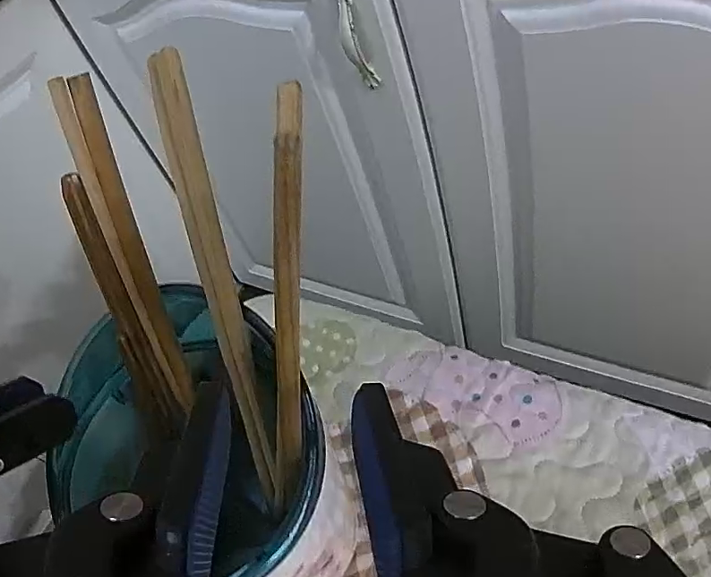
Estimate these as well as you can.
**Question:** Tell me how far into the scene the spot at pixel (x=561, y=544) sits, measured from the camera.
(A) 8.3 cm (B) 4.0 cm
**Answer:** (A)

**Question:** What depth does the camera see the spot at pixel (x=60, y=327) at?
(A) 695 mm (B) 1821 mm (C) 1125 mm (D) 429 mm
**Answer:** (A)

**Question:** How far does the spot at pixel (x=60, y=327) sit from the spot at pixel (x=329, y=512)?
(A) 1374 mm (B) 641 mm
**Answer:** (B)

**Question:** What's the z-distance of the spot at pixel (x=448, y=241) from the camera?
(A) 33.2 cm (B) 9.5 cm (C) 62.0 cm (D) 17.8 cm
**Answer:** (C)

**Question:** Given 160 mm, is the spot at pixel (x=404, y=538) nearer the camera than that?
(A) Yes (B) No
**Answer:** (A)

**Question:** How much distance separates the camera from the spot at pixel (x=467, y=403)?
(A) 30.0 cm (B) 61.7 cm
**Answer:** (A)

